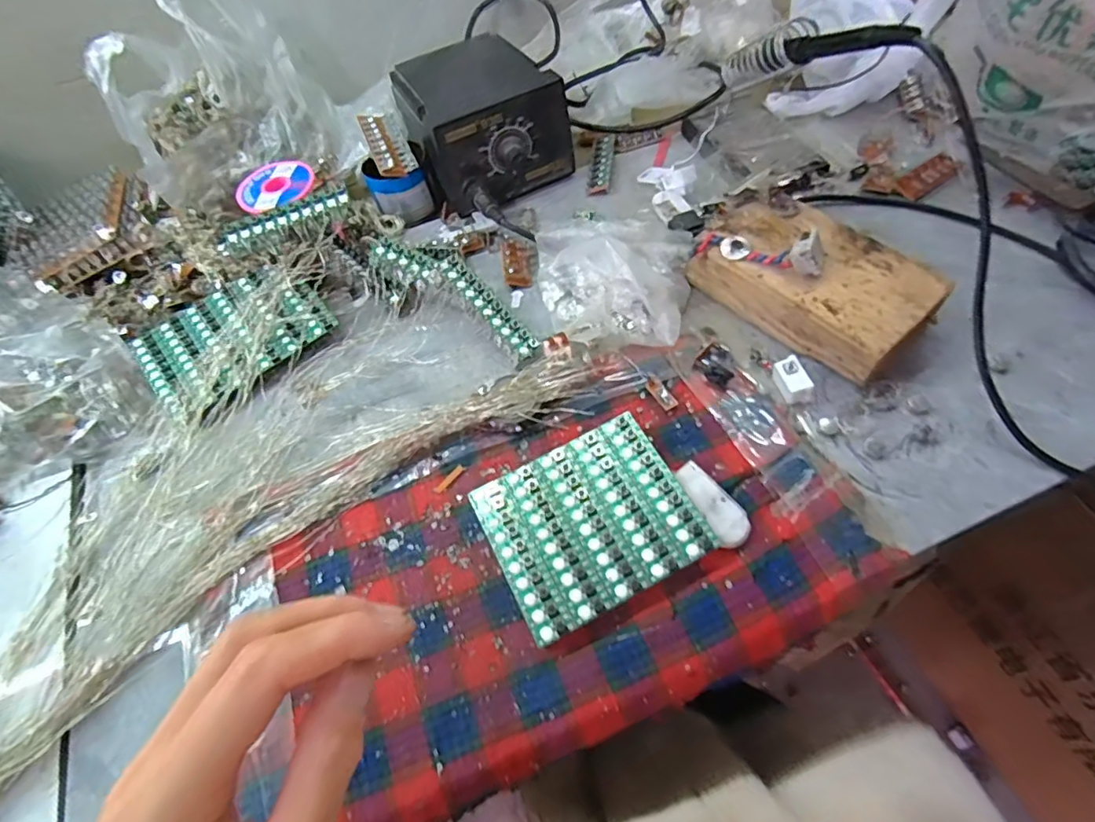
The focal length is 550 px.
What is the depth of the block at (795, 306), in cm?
37.3
